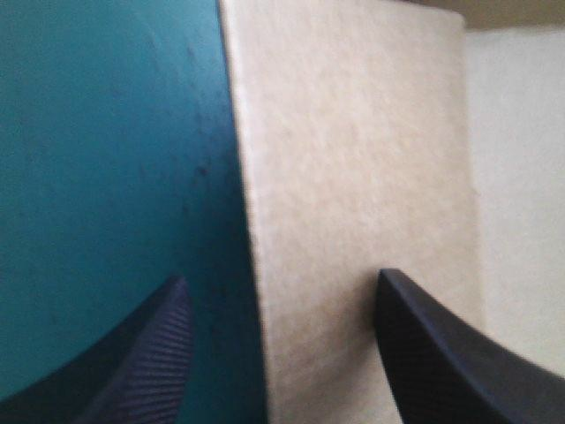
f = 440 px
Operator: The spot at (71, 383) vs the spot at (40, 243), which is nearer the lens?
Robot: the spot at (71, 383)
Operator: how far away is the spot at (442, 374) from the camera in this shot
Robot: approx. 7.7 cm
Operator: The spot at (267, 124) or the spot at (391, 71): which one is farther away from the camera?
Robot: the spot at (391, 71)
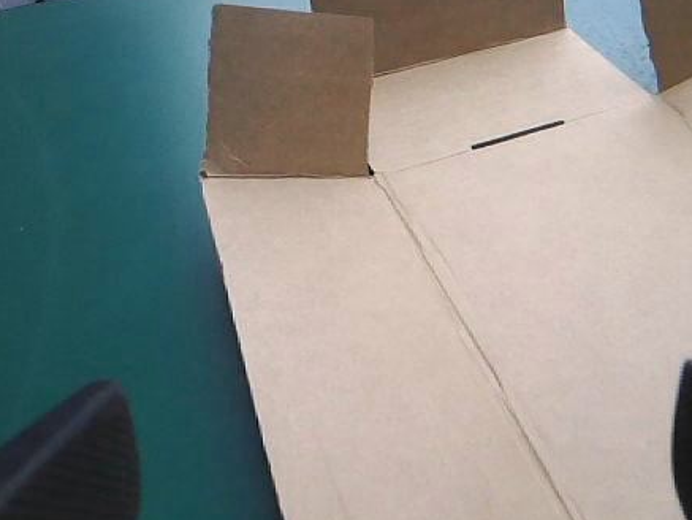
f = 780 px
Operator: The spot at (94, 221) vs the spot at (662, 352), which is nearer the lens?
Robot: the spot at (662, 352)
Operator: how far away is the spot at (255, 217) from the camera in this shot
Robot: approx. 42.9 cm
Operator: The spot at (249, 419) or the spot at (334, 26): which one is farther away from the camera?
Robot: the spot at (334, 26)
